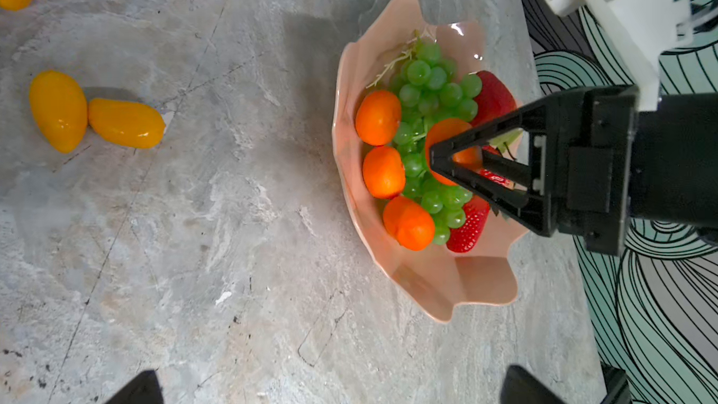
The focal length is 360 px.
What advance is still needed to bring the fingertips level with the tangerine at (378, 117)? No need to be exact.
205 mm
How far must I translate sideways so my jaws align with the tangerine at (378, 117)? No need to be exact.
right by 35 mm
Is the fruit bowl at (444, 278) located on the left relative to the gripper in this image?
no
Determine the left-right offset of the red strawberry at (462, 241) from the fingertips. No need to be exact.
right by 113 mm
